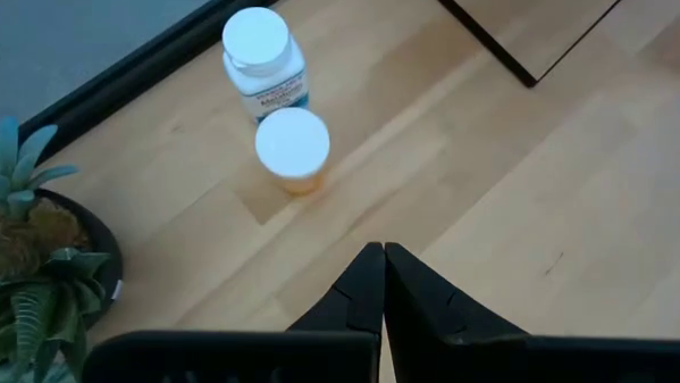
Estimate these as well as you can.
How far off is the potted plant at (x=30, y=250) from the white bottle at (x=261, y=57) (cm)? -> 15.6 cm
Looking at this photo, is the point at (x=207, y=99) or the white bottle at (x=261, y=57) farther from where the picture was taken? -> The point at (x=207, y=99) is further.
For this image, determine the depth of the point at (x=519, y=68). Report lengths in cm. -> The point at (x=519, y=68) sits about 31.0 cm away.
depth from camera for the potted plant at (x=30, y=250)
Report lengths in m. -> That's 0.183 m.
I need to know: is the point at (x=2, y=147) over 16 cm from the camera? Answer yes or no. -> yes
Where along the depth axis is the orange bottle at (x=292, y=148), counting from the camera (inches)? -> Somewhere near 8.7 in.
